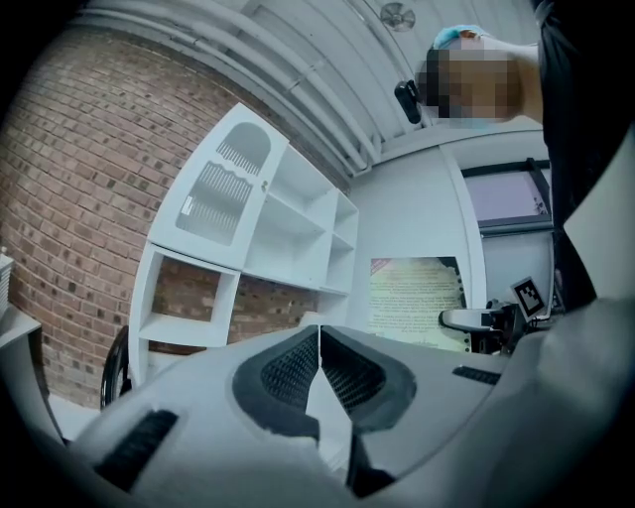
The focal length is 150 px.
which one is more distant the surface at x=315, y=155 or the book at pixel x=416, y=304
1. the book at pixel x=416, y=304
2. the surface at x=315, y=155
2.
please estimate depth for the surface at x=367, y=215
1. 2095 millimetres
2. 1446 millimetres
2.
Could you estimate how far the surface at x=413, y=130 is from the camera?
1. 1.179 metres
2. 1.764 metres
1.
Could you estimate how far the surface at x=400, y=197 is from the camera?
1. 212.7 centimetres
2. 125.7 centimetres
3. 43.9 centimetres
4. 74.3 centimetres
2.
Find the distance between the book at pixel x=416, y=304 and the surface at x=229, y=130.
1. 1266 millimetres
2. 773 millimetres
2.
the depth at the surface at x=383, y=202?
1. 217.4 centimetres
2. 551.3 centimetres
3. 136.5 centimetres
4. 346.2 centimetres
3.
